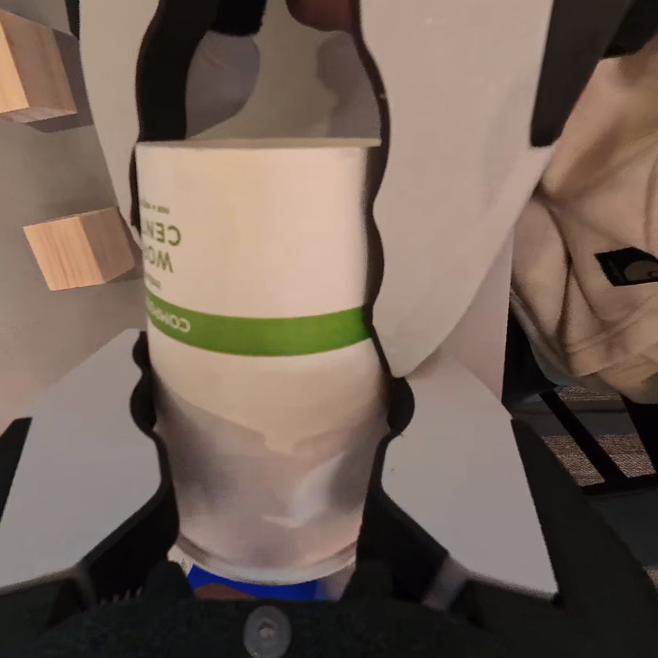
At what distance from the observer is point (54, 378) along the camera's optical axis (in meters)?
0.29

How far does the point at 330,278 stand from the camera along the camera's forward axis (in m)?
0.08

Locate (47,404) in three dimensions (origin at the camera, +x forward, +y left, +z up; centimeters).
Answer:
(8.1, 6.4, -1.7)

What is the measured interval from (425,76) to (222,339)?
57 mm

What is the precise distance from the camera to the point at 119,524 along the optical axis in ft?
0.19

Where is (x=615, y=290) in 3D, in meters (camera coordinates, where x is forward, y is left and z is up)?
(0.322, -0.201, 0.026)

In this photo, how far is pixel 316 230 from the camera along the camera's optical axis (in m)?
0.08

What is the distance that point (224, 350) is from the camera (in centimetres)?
8.4

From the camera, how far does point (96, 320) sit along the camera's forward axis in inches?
10.64

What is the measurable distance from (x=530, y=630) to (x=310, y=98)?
22.7cm

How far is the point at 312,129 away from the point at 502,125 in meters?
0.18

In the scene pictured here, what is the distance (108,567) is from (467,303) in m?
0.08

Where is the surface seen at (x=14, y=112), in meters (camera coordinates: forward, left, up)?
(0.190, 0.162, 0.111)

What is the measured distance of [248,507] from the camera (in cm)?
9.7

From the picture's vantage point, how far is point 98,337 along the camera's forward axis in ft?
0.90

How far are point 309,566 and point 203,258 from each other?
8.8 cm

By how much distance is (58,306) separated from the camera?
268 millimetres
